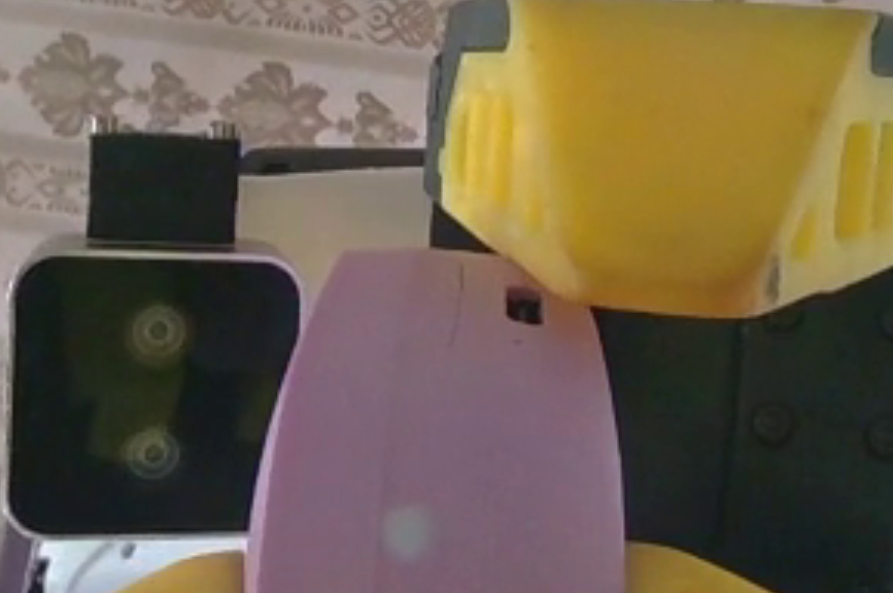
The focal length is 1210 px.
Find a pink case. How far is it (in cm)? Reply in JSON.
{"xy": [434, 572], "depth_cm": 8.2}
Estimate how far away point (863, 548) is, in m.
0.159
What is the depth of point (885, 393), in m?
0.158
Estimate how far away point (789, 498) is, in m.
0.161
